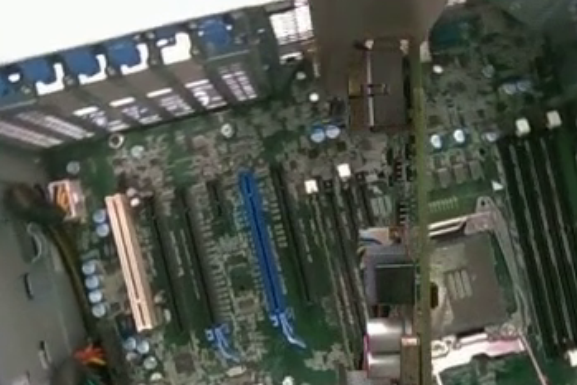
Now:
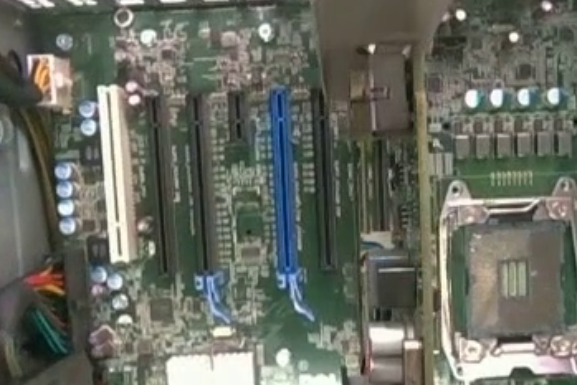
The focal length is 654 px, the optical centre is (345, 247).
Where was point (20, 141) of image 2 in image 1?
[53, 250]
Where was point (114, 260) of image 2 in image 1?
[140, 329]
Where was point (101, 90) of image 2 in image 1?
[108, 199]
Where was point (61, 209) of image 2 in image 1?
[92, 297]
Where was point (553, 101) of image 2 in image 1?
[459, 140]
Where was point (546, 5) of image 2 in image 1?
[437, 69]
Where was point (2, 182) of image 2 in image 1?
[45, 284]
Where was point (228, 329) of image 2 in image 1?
[240, 368]
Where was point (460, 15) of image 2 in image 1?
hidden
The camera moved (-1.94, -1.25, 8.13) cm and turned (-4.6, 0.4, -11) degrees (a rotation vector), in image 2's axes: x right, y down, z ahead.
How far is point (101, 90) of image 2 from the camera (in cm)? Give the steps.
Match in image 1: (108, 199)
Lens distortion: small
Corrected for the turn = (108, 199) rotated by (4.6, -0.4, 11) degrees = (119, 100)
Parallax in x = 119 − 101 = 18 px
Pixels from centre = 119 − 345 = -226 px
Depth = (focal length × move right − pixels from centre × move ahead) / parallax = (654 × (-1.94) − (-226) × 8.13) / 18 = (-1268.76 − (-1837.38)) / 18 = 568.62 / 18 = 31.6 cm
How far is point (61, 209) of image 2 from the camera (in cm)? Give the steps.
Match in image 1: (92, 297)
Lens distortion: small
Corrected for the turn = (92, 297) rotated by (4.6, -0.4, 11) degrees = (87, 195)
Parallax in x = 87 − 61 = 26 px
Pixels from centre = 87 − 345 = -258 px
Depth = (focal length × move right − pixels from centre × move ahead) / parallax = (654 × (-1.94) − (-258) × 8.13) / 26 = (-1268.76 − (-2097.54)) / 26 = 828.78 / 26 = 31.9 cm
